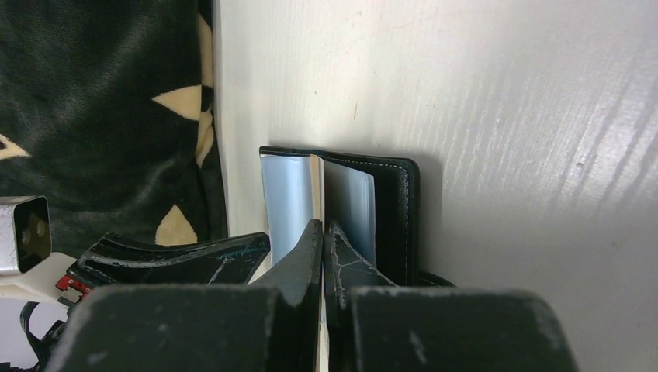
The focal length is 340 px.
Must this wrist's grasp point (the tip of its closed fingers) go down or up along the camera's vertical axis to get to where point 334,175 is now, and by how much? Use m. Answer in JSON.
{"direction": "up", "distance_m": 0.022}

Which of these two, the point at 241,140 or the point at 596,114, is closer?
the point at 596,114

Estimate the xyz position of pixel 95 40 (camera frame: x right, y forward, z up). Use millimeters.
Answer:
(-207, 296, 131)

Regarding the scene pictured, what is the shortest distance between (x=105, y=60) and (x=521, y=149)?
1.154ft

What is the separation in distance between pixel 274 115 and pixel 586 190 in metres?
0.19

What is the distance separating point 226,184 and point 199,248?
15.2cm

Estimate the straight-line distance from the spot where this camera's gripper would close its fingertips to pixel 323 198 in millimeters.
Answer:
19

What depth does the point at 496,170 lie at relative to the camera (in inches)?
3.69

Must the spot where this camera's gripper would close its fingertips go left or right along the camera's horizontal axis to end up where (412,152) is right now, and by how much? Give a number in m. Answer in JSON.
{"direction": "right", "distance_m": 0.032}

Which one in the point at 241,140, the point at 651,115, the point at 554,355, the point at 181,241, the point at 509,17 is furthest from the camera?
the point at 181,241

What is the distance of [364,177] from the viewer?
130 mm

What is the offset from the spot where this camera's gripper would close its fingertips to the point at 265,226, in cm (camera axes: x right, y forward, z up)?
(-5.0, 13.1, -1.6)

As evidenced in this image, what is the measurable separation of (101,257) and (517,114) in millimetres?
233

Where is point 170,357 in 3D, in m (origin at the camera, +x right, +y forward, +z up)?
(-0.014, 0.030, -0.015)

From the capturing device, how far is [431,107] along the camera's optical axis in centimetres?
11.1

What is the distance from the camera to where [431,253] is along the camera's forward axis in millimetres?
120

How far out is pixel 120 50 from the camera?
0.31m

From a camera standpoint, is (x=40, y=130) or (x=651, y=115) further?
(x=40, y=130)

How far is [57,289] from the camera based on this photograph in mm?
196

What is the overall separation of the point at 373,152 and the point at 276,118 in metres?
0.11

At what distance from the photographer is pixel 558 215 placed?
8.1 cm

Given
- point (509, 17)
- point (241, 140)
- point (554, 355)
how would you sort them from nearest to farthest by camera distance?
point (554, 355) < point (509, 17) < point (241, 140)

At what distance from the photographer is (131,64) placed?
313 mm

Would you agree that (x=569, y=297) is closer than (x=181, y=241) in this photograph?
Yes

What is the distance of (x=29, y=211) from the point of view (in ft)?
0.67

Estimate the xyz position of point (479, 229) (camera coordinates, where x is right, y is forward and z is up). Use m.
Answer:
(0.046, 0.101, -0.013)
